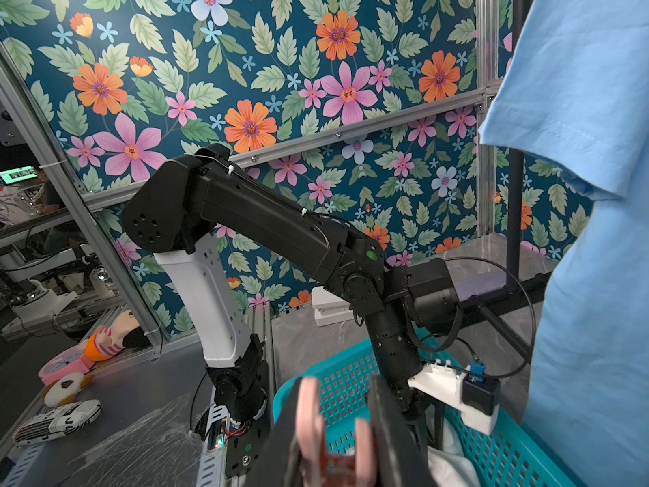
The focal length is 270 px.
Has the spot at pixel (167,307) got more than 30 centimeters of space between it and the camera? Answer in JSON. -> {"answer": true}
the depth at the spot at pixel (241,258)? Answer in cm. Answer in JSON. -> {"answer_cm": 75.5}
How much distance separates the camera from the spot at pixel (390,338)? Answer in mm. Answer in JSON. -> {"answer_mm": 318}
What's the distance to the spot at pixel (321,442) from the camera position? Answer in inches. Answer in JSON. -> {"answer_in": 2.8}
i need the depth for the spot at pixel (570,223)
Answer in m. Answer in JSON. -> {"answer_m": 0.611}
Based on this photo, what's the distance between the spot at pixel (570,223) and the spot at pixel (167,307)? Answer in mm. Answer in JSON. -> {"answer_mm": 1020}
